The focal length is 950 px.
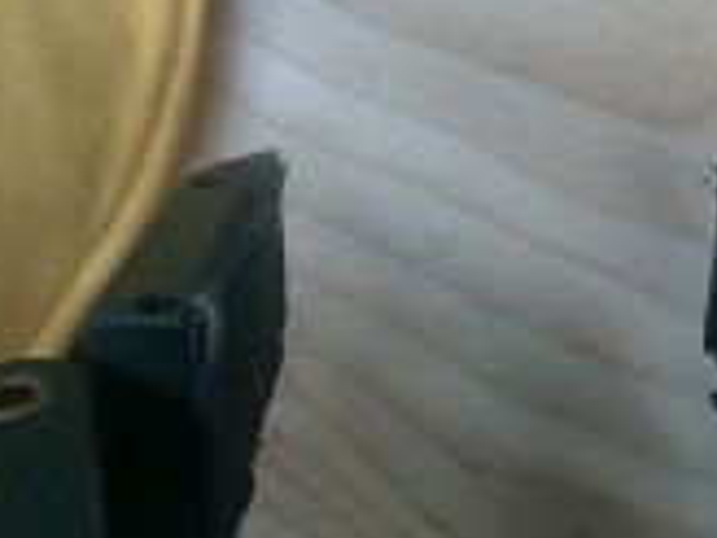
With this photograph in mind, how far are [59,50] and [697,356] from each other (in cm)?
10.4

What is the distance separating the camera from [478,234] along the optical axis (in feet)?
0.44

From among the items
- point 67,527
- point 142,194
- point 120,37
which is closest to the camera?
point 67,527

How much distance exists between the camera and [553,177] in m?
0.14

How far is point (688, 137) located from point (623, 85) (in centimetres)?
1.3

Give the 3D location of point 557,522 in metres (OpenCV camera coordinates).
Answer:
(0.026, 0.032, 0.124)

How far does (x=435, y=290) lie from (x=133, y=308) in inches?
2.60

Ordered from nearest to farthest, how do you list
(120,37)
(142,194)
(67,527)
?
(67,527) < (142,194) < (120,37)

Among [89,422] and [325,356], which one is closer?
[89,422]

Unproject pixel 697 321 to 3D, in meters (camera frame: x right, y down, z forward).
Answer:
(0.047, 0.007, 0.130)

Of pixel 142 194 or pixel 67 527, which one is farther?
pixel 142 194

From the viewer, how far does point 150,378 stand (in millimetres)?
73

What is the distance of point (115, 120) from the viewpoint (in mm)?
141

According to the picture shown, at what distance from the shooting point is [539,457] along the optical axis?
0.415 ft

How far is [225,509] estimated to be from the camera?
0.08m

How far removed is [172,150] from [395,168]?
32 mm

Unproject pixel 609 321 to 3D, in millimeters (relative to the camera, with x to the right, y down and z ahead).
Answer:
(35, 7, 130)

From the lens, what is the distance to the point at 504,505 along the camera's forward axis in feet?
0.41

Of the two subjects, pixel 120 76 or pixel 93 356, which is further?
pixel 120 76

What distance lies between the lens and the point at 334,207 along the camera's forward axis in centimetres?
13.8

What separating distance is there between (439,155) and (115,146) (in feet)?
0.15

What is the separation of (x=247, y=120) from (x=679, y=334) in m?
0.07

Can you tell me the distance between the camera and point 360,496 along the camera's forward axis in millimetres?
126
